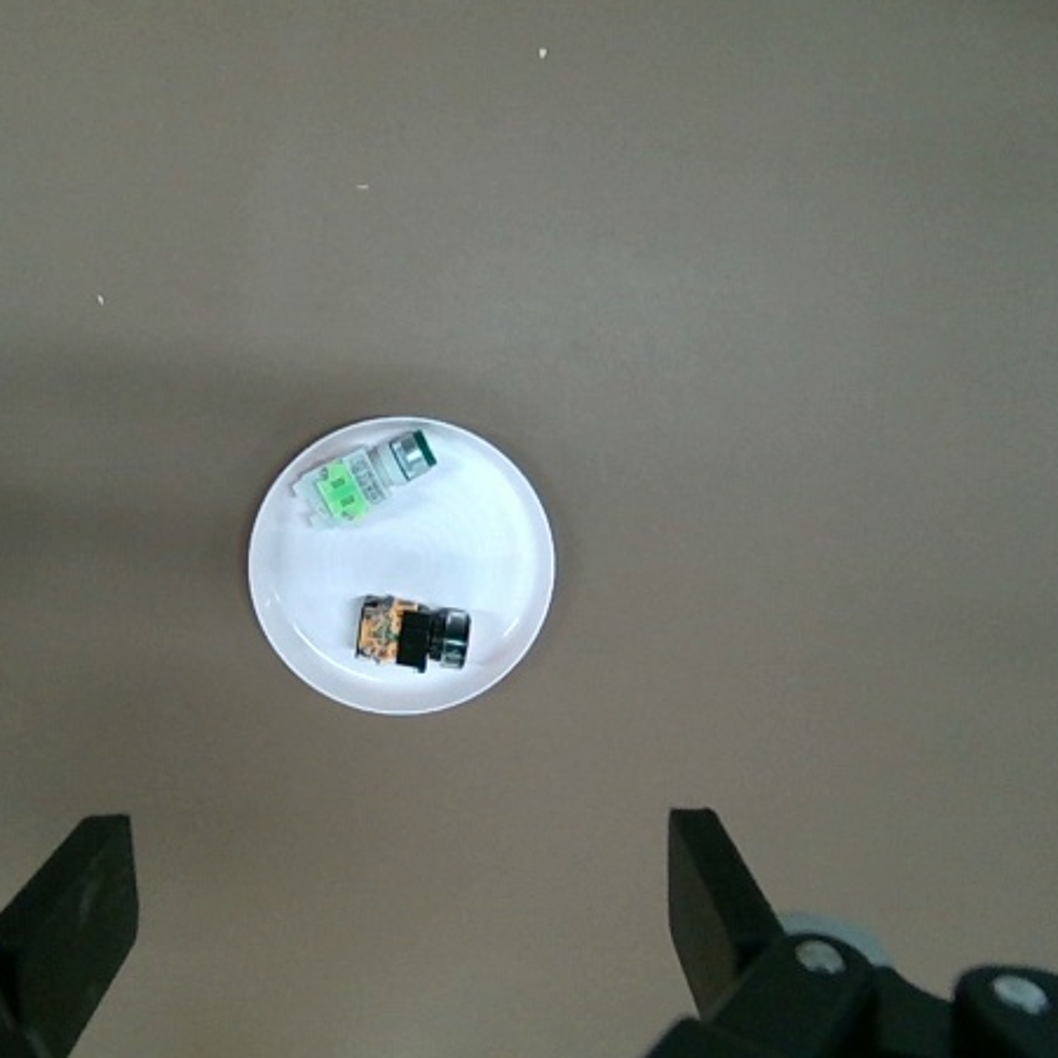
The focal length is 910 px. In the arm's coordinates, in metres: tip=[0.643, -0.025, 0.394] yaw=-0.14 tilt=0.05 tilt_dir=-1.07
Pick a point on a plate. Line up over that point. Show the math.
Plate: pixel (479, 531)
Where the gripper would land: (418, 497)
Gap right in the picture ~ 0.037 m
Gap up in the picture ~ -0.021 m
Picture right, in the arm's axes = (cos(yaw), sin(yaw)) = (cos(-0.14), sin(-0.14)) = (0.990, -0.140)
Picture up, in the arm's axes = (-sin(yaw), cos(yaw)) = (0.140, 0.990)
Move = gap right * picture right + gap up * picture up = 0.037 * (0.990, -0.140) + (-0.021) * (0.140, 0.990) = (0.034, -0.026) m
New position = tip + move = (0.643, -0.025) + (0.034, -0.026) = (0.677, -0.051) m
Distance to move = sqrt(0.034**2 + (-0.026)**2) = 0.043 m
Lined up before the move (within 0.02 m)? 0.043 >= 0.02, so no
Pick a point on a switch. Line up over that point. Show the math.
Switch: pixel (411, 634)
Where the gripper would land: (418, 497)
Gap right in the picture ~ -0.005 m
Gap up in the picture ~ -0.079 m
Picture right, in the arm's axes = (cos(yaw), sin(yaw)) = (cos(-0.14), sin(-0.14)) = (0.990, -0.140)
Picture up, in the arm's axes = (-sin(yaw), cos(yaw)) = (0.140, 0.990)
Move = gap right * picture right + gap up * picture up = -0.005 * (0.990, -0.140) + (-0.079) * (0.140, 0.990) = (-0.016, -0.078) m
New position = tip + move = (0.643, -0.025) + (-0.016, -0.078) = (0.627, -0.103) m
Distance to move = sqrt((-0.016)**2 + (-0.078)**2) = 0.080 m
Lined up before the move (within 0.02 m)? 0.080 >= 0.02, so no
